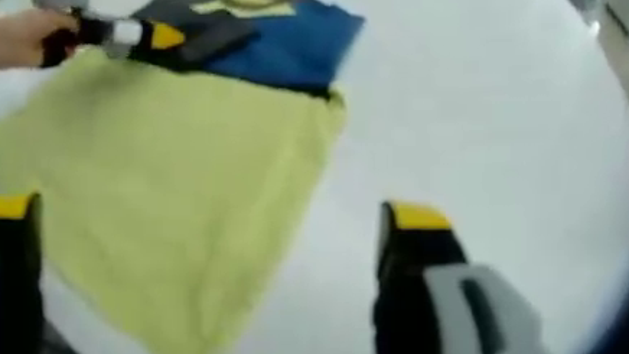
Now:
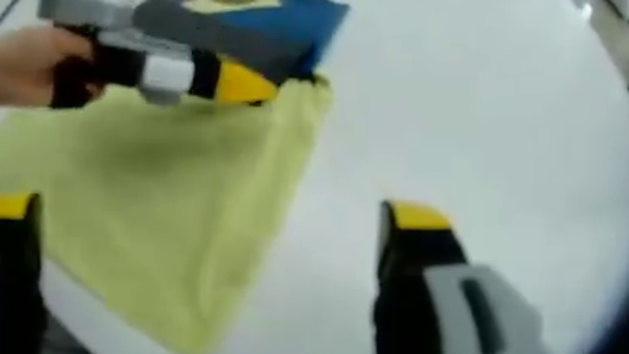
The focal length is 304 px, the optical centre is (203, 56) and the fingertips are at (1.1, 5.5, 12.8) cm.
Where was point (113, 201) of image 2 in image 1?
[115, 206]
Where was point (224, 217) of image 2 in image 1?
[229, 229]
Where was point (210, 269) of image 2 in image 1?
[213, 281]
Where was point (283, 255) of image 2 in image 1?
[289, 271]
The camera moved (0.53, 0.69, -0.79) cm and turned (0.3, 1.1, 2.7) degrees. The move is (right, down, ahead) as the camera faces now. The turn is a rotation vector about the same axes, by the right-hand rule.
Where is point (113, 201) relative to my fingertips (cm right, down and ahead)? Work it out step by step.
In image 1: (115, 206)
Lens distortion: too large to triangulate
Estimated depth ≈ 21.6 cm
Right of the camera ≈ -7.2 cm
Down from the camera ≈ 11.6 cm
Offset = (right, down, depth) − fingertips = (-7.2, 11.6, 21.6) − (1.1, 5.5, 12.8) = (-8.3, 6.1, 8.8) cm
If I closed now, would that point be between the fingertips? no
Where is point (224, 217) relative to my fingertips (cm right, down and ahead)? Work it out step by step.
In image 1: (229, 229)
Lens distortion: too large to triangulate
Estimated depth ≈ 18.4 cm
Right of the camera ≈ 1.4 cm
Down from the camera ≈ 10.8 cm
Offset = (right, down, depth) − fingertips = (1.4, 10.8, 18.4) − (1.1, 5.5, 12.8) = (0.3, 5.3, 5.6) cm
If I closed now, would that point be between the fingertips? no
